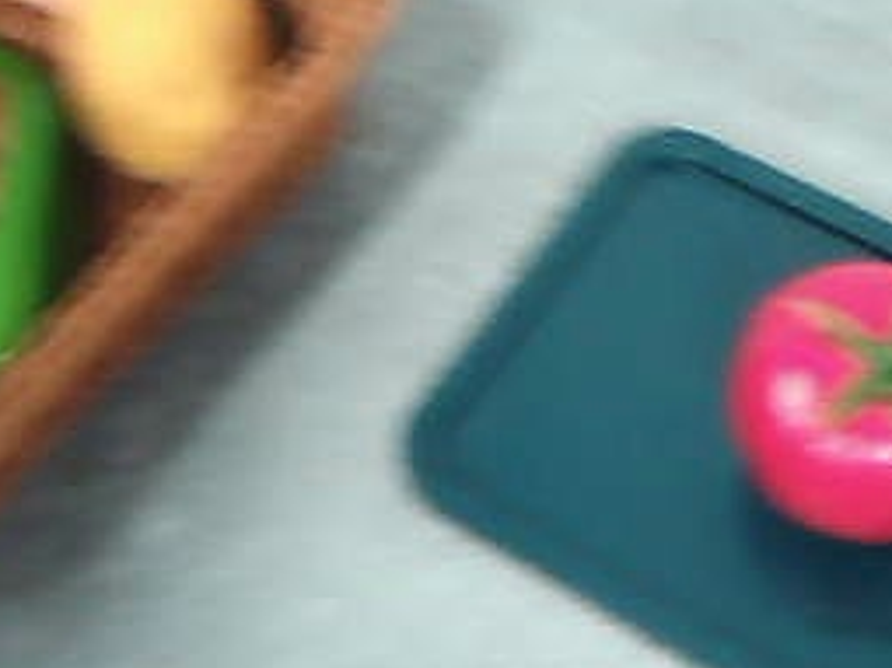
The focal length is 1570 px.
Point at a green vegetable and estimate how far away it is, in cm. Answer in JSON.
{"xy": [12, 278], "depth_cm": 49.4}
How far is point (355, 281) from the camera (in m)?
0.532
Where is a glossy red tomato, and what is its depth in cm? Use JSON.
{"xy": [872, 382], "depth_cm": 42.2}
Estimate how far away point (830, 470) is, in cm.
42.5
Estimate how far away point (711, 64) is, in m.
0.561
